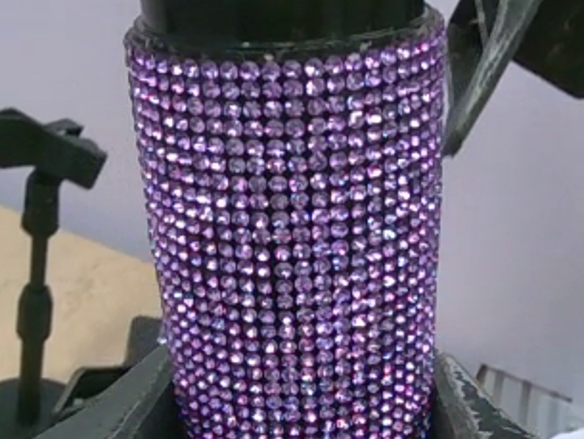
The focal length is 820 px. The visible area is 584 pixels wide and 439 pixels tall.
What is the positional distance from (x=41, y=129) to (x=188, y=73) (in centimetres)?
44.8

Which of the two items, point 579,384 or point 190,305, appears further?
point 579,384

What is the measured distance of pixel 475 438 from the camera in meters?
0.10

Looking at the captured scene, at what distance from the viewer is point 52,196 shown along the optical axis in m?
0.55

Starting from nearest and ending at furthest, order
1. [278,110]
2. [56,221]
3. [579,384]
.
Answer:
[278,110] < [56,221] < [579,384]

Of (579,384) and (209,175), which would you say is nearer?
(209,175)

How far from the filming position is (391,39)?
0.319ft

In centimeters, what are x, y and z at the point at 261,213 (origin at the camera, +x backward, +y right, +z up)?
(-9.9, -0.3, 0.1)

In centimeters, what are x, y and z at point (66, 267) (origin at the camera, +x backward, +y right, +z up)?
(-86.8, -23.1, -5.0)

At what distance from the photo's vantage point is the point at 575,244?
0.77 metres

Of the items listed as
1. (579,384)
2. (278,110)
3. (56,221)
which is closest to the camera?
(278,110)

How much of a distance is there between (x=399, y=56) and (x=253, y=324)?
0.04 m

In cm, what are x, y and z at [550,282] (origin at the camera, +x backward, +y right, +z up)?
(-79.6, 25.6, -6.2)

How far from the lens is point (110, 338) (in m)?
0.79

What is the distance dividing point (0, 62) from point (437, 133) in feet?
2.84

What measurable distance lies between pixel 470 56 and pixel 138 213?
68.8 cm

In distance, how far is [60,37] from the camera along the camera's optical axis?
33.78 inches

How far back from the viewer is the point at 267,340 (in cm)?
10.6

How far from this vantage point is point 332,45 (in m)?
0.09

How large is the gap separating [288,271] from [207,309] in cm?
1.3

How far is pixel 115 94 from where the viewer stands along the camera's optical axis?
2.845 ft

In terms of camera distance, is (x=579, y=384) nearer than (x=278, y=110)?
No
